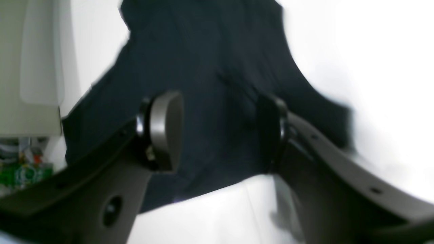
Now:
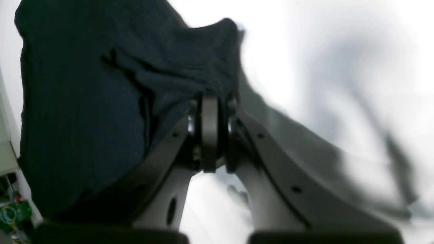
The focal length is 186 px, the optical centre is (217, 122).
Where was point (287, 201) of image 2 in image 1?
on the gripper
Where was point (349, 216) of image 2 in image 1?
on the gripper
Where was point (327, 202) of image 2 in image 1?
on the gripper
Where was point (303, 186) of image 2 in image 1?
on the gripper
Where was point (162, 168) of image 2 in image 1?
on the gripper
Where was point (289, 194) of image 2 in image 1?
on the gripper
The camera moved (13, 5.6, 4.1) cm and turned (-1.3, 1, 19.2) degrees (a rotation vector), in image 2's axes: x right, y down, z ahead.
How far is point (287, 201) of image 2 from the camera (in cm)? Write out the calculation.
Same point in image 1: it moves with the camera, so can't triangulate
Estimated depth ≈ 5.3 cm
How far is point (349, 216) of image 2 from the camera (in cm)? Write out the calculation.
Same point in image 1: it moves with the camera, so can't triangulate
Estimated depth ≈ 5.0 cm
